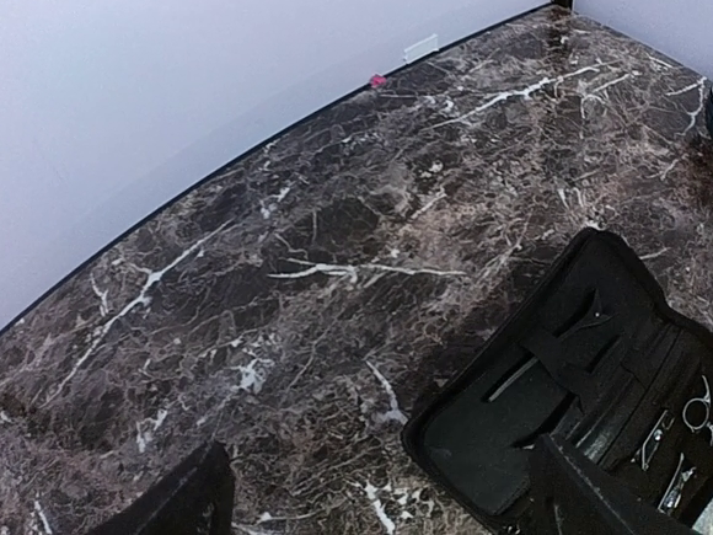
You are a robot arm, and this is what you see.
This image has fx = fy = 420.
Which way, left or right, should a helper shove the scissors seen at (696, 405), as seen by the camera, so the gap between it and the gripper shrinks?
Answer:
left
When laying out callouts, which side of the scissors seen at (696, 405), left or right, is farther from the gripper?
Answer:
right
